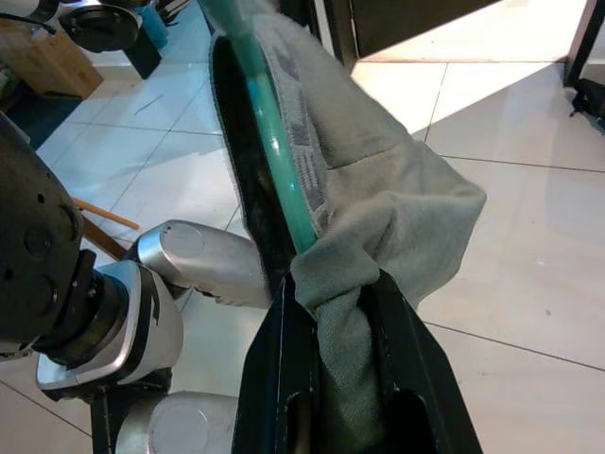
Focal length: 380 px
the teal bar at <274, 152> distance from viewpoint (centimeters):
10
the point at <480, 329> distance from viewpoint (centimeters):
86
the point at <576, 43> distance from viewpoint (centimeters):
100
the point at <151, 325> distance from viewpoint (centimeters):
32
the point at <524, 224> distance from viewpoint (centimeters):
94
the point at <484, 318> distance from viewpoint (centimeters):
87
